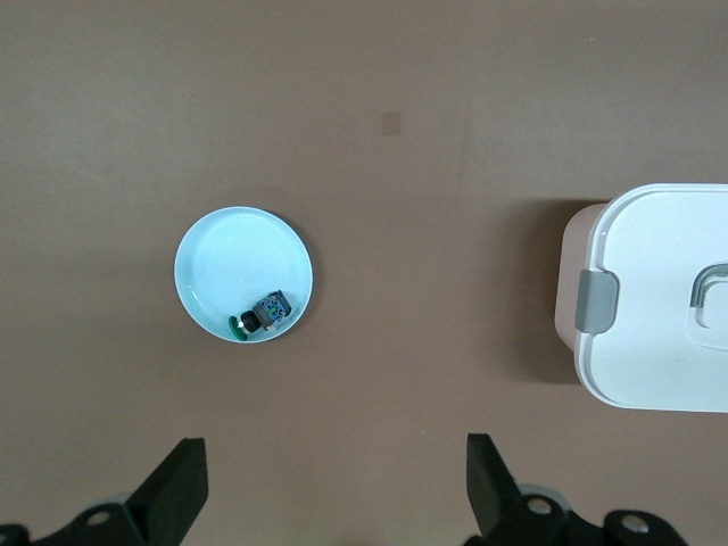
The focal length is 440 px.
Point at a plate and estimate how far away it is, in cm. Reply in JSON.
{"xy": [241, 255], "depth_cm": 59.5}
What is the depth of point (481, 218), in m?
0.583
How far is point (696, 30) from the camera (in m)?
0.534
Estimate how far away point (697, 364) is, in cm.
45.7
